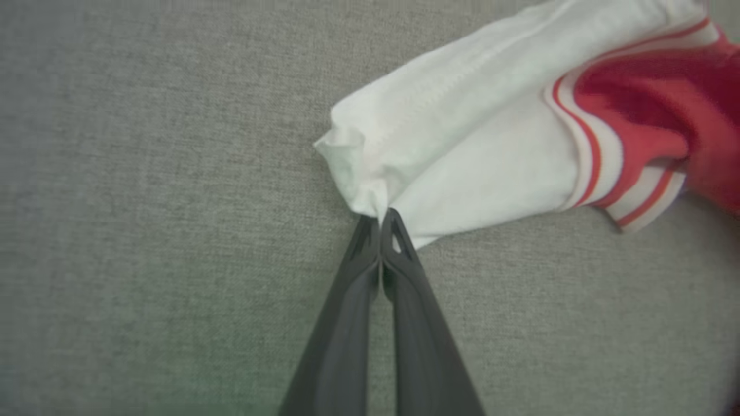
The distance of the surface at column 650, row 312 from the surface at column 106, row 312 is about 210 millimetres.
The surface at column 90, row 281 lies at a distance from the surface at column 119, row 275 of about 9 millimetres.
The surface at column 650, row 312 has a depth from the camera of 119 millimetres.
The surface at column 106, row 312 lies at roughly 83 millimetres from the camera.
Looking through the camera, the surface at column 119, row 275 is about 85 millimetres away.
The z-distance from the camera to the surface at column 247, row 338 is 90 millimetres.
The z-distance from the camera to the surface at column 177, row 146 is 96 millimetres.
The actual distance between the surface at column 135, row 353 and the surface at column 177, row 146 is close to 67 millimetres.
